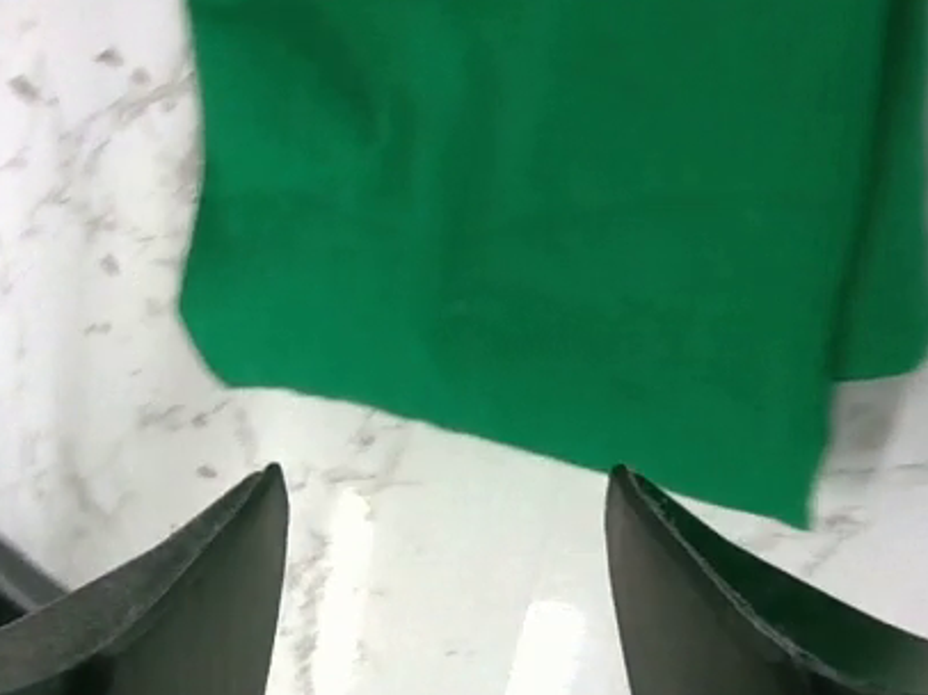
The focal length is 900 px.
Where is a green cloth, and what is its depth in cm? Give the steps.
Location: (565, 92)
Endpoints: (204, 171), (924, 171)
Size in pixels = 924 − 204 = 720 px
True size ≈ 21.7 cm
Distance from the camera = focal length × true size / size in pixels = 900 × 21.7 / 720 = 27.1 cm
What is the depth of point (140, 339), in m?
0.411
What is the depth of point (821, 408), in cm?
23.0
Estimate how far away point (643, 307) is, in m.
0.247
